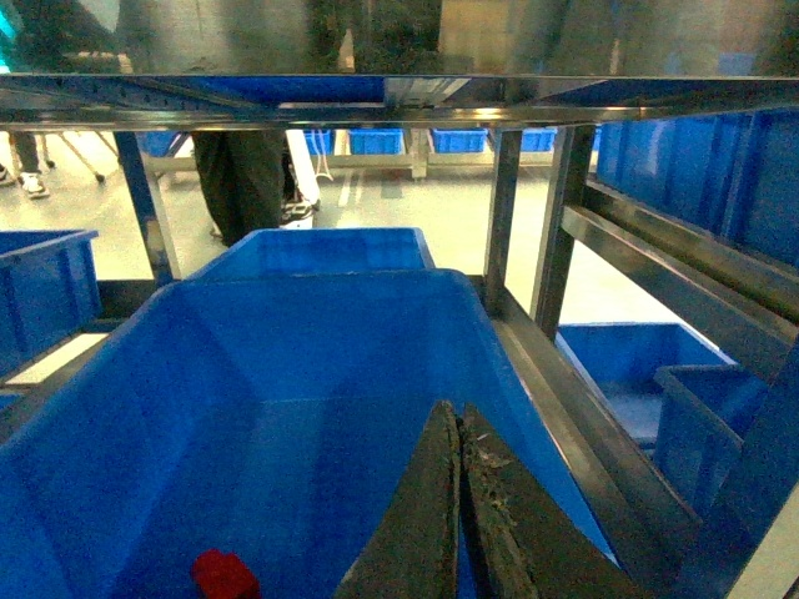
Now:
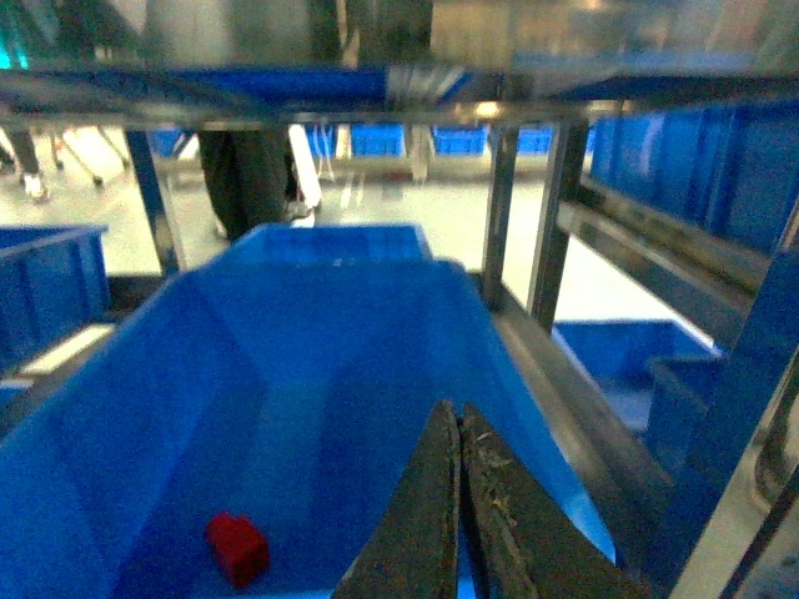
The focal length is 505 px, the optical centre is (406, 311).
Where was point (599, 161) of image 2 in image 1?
[605, 162]
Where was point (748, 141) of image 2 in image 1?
[769, 145]
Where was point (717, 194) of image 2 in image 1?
[734, 199]
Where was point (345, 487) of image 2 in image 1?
[342, 514]
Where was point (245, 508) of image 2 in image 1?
[236, 539]
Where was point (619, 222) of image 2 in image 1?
[627, 227]
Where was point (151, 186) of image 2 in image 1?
[141, 189]
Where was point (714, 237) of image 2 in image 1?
[732, 246]
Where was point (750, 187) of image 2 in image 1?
[772, 194]
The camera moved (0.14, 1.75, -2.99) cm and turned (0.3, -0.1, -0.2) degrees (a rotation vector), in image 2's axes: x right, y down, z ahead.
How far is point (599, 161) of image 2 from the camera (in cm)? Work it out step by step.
In image 1: (605, 162)
Lens distortion: small
Corrected for the turn = (605, 162) rotated by (-0.3, 0.1, 0.2) degrees = (606, 165)
Parallax in x = 606 − 599 = 7 px, too small to triangulate
Estimated depth ≈ 95.8 cm
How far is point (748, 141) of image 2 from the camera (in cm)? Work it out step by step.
In image 1: (769, 145)
Lens distortion: small
Corrected for the turn = (769, 145) rotated by (-0.3, 0.1, 0.2) degrees = (770, 149)
Parallax in x = 770 − 748 = 22 px
Pixels from centre = 770 − 406 = 364 px
Depth = (focal length × move right − pixels from centre × move ahead) ÷ parallax = (505 × 0.14 − 364 × (-2.99)) ÷ 22 = (70.7 − (-1088.36)) ÷ 22 = 1159.06 ÷ 22 = 52.7 cm
